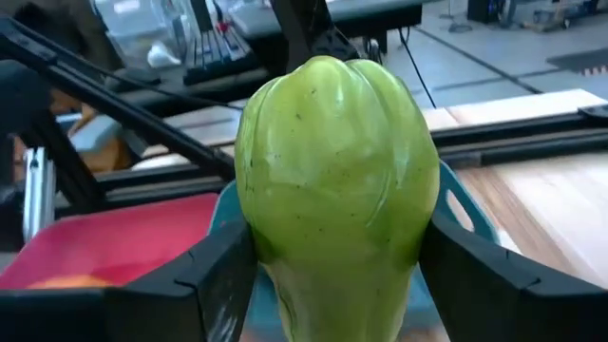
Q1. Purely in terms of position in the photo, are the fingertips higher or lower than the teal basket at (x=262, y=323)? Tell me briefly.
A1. The fingertips are higher in the photo.

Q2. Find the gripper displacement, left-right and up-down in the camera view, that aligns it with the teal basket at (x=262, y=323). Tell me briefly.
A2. It needs 0.044 meters left and 0.124 meters down.

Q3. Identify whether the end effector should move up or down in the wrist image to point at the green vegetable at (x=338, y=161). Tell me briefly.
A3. Up, in the camera frame.

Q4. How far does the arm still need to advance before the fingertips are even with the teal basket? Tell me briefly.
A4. 0.076 meters from the fingertips.

